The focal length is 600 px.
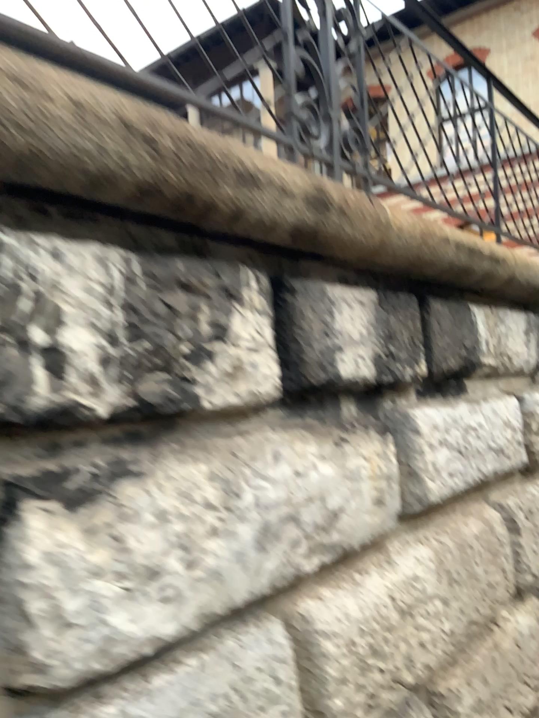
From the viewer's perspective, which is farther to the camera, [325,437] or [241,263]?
[325,437]

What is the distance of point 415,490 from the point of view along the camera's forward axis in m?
2.02

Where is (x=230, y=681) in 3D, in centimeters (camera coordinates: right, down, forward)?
(-8, 66, 120)

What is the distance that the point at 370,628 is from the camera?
160cm

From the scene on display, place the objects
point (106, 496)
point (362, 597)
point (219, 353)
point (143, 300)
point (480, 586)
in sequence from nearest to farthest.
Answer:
point (106, 496), point (143, 300), point (219, 353), point (362, 597), point (480, 586)

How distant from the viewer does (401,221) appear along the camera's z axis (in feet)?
6.13

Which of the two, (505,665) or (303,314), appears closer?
(303,314)

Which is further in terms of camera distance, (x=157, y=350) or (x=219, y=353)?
(x=219, y=353)

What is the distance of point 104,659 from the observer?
103 cm

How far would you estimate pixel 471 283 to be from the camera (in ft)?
7.71

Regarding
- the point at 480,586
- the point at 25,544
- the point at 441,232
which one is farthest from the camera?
the point at 480,586

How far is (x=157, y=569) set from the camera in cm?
113

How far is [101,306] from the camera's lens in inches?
44.1

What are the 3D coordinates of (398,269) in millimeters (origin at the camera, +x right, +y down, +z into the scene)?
(458, -288, 2121)

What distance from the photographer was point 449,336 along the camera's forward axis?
2373 mm

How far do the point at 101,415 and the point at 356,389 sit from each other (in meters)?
0.98

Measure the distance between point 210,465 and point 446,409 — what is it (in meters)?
1.21

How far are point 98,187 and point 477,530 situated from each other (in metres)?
1.87

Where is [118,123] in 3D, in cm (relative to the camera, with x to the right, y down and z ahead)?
(-25, -39, 102)

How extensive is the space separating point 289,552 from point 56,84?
1.12 meters

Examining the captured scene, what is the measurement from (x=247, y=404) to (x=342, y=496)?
0.43 m

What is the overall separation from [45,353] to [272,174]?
64 cm

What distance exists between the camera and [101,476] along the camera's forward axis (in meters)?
1.09
